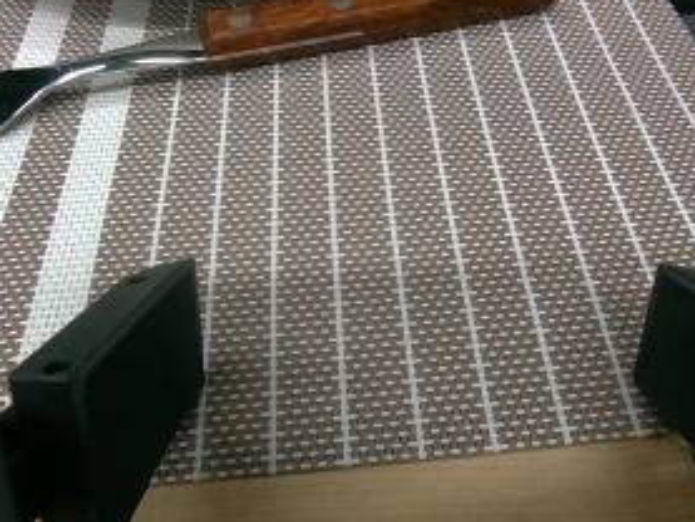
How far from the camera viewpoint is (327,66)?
0.146m

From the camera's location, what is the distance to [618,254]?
11.2 cm

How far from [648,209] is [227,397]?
9.7 cm

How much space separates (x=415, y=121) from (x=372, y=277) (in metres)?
0.045

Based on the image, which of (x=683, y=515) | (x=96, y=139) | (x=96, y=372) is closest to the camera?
(x=96, y=372)

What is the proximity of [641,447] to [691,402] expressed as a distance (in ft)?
0.064

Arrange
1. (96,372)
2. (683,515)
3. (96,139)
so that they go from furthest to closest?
(96,139) > (683,515) > (96,372)

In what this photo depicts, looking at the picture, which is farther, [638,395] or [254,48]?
[254,48]

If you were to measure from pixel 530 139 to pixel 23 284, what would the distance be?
11.7 centimetres

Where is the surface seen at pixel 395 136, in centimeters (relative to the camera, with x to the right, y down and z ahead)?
(1.2, -3.0, 13.2)

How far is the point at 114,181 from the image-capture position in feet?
0.417

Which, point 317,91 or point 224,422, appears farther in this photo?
point 317,91

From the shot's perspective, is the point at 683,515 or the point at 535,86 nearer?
the point at 683,515

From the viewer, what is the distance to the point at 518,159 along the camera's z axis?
0.415 feet

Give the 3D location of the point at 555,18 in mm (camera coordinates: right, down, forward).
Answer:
(59, -69, 153)

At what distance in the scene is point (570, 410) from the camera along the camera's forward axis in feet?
0.313

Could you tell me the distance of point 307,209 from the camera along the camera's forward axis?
121 millimetres

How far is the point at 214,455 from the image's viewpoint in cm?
9.4

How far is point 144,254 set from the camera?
116 millimetres

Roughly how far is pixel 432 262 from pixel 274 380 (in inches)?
1.57

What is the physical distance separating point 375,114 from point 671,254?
7.4cm

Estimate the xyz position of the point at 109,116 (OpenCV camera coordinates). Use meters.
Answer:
(-0.060, -0.036, 0.138)

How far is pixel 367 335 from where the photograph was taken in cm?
10.5
